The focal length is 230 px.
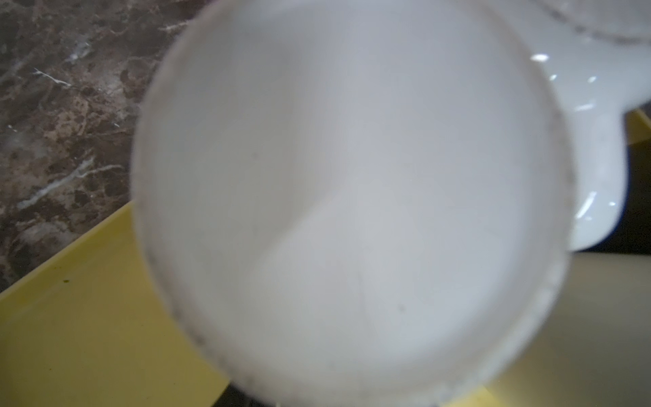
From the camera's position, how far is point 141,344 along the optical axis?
122 mm

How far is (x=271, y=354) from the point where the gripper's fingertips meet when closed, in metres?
0.069

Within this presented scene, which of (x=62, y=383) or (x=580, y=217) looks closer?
(x=580, y=217)

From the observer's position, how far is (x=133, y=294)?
4.91 inches

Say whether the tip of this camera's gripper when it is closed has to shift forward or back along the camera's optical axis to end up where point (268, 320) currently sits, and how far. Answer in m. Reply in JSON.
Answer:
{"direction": "back", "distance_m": 0.060}

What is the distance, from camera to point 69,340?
0.120 m

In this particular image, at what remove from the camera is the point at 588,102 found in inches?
2.37

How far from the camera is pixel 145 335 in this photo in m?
0.122

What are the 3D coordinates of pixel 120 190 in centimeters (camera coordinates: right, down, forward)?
(-12.1, -0.8, 13.6)

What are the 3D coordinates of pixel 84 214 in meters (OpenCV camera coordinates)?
(-0.140, 0.006, 0.133)

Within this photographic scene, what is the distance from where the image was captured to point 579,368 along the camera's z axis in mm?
75

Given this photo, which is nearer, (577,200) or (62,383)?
(577,200)

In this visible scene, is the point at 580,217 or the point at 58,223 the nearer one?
the point at 580,217

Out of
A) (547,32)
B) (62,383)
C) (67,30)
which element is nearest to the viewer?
(547,32)

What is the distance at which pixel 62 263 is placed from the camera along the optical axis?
0.383 feet

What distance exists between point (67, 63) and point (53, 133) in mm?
44

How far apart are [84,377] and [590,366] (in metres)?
0.217

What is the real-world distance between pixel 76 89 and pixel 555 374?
277 mm

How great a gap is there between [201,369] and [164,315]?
0.034m

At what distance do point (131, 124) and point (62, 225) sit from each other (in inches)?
2.63

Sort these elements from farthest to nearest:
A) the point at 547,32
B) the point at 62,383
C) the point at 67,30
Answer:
the point at 67,30
the point at 62,383
the point at 547,32

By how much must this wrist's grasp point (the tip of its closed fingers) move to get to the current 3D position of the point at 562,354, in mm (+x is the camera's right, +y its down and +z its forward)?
(86, -1, -13)

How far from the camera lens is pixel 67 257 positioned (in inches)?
4.59

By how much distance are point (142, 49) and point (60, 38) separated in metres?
0.052

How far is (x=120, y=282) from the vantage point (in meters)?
0.125

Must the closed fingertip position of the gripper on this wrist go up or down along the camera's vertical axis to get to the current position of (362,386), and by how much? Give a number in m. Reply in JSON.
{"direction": "up", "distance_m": 0.028}

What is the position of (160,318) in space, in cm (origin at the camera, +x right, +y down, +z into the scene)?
(-8.8, 5.8, 12.4)
